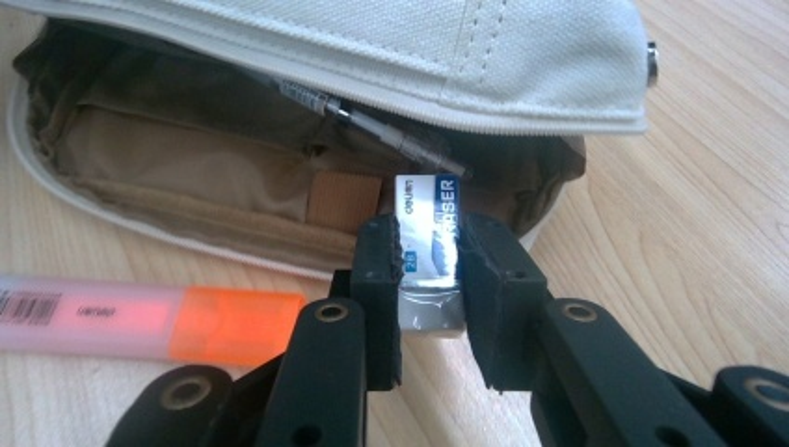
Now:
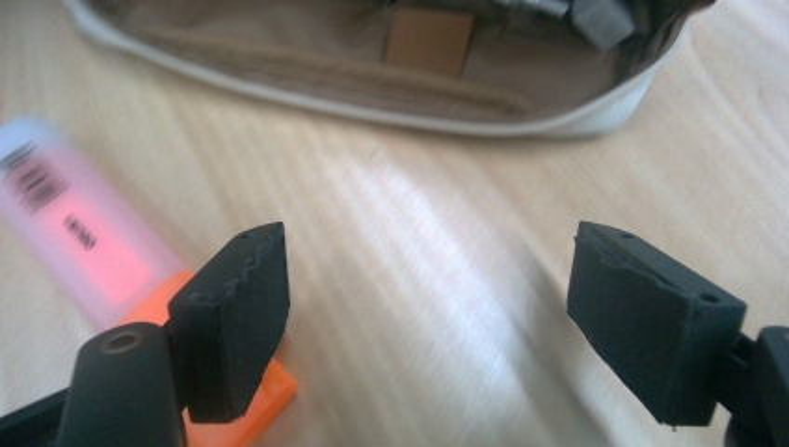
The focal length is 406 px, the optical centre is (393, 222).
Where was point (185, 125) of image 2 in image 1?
[132, 272]
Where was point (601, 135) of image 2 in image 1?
hidden
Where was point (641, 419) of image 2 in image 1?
out of view
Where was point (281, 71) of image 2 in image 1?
[216, 227]
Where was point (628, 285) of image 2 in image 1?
on the gripper
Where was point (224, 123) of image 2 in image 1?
[167, 270]
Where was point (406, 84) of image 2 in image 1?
[322, 243]
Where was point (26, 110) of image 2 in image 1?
out of view
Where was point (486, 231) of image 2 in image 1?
hidden
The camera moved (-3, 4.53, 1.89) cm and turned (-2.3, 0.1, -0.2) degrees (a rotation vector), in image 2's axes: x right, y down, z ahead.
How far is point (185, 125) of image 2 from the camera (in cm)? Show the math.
In image 1: (132, 272)
Lens distortion: small
Corrected for the turn = (132, 272) rotated by (2.3, -0.1, 0.2) degrees = (132, 255)
Parallax in y = 255 - 125 = 130 px
Pixels from centre = 255 - 222 = 33 px
Depth = (focal length * move down - pixels from centre * move ahead) / parallax = (406 * 4.53 - 33 * 1.89) / 130 = (1839.18 - 62.37) / 130 = 1776.81 / 130 = 13.7 cm
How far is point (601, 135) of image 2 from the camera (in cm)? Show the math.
In image 1: hidden, so can't triangulate
Depth ≈ 13.2 cm
